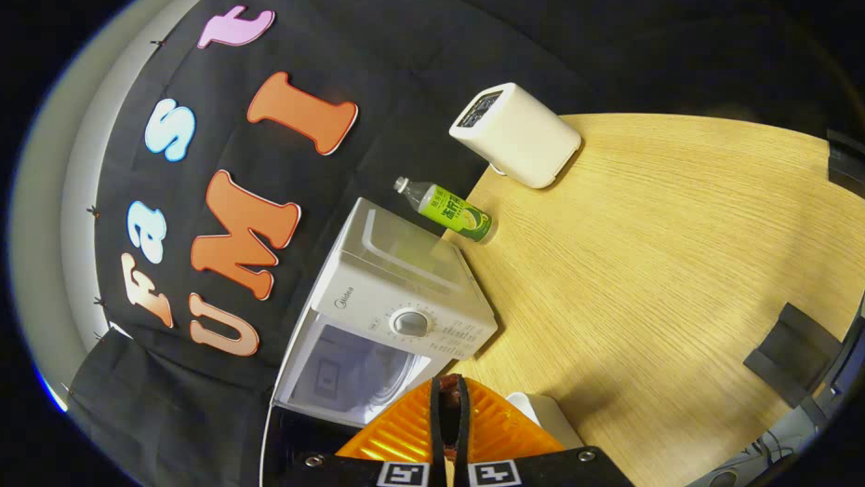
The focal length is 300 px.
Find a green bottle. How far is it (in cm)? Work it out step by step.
Pixel: (450, 209)
Opposite edges: (396, 181), (489, 233)
Apparent span = √((489 - 396)² + (233 - 181)²) = 107 px
Physical span ≈ 20.0 cm
Distance from the camera = focal length × physical span / apparent span = 300 × 20.0 / 107 = 56.1 cm
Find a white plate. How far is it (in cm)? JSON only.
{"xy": [545, 413], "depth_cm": 21.7}
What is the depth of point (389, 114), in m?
0.708
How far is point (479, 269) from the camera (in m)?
0.549
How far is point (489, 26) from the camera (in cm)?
61.1
